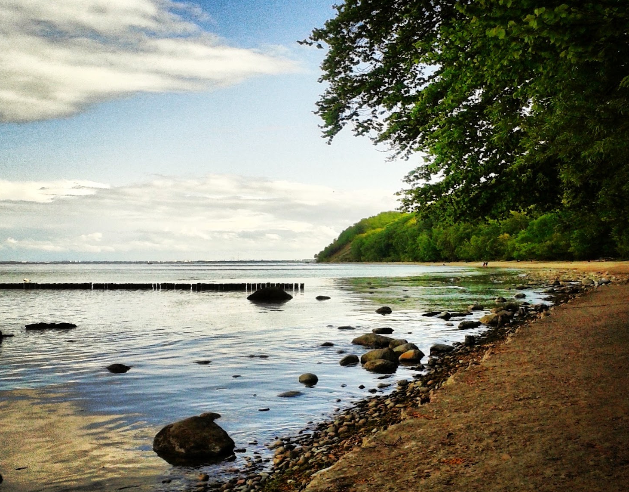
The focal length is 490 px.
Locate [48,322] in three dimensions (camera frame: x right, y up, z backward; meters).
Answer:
(-16.26, -4.69, -30.37)

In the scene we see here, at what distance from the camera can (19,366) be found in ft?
55.5

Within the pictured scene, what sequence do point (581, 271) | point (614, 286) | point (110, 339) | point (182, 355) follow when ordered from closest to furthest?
1. point (182, 355)
2. point (110, 339)
3. point (614, 286)
4. point (581, 271)

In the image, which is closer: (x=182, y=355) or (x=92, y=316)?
(x=182, y=355)

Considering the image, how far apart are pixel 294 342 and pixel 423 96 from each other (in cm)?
1169

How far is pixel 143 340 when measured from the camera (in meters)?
22.8

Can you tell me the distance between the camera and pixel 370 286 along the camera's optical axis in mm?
63742

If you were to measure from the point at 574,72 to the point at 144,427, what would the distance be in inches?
470

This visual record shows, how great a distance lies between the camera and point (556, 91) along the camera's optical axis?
13145 mm

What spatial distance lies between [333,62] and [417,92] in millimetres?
5732

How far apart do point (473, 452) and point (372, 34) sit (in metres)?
13.2

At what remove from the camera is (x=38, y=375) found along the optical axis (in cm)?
1524

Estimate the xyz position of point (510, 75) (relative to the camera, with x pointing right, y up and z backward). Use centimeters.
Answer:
(580, 504, -1441)

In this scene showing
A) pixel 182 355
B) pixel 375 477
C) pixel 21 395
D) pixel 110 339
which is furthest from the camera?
pixel 110 339

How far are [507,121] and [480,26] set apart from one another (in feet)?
26.2

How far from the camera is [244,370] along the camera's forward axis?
15.2m

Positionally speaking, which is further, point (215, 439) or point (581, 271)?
point (581, 271)

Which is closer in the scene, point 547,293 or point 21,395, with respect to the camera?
point 21,395

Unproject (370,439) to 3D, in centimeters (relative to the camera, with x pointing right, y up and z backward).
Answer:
(80, -277, -698)

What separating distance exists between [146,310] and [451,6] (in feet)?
104

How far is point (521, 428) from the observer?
6521 mm

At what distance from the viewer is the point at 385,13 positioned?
46.9 feet

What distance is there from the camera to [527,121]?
17327 millimetres
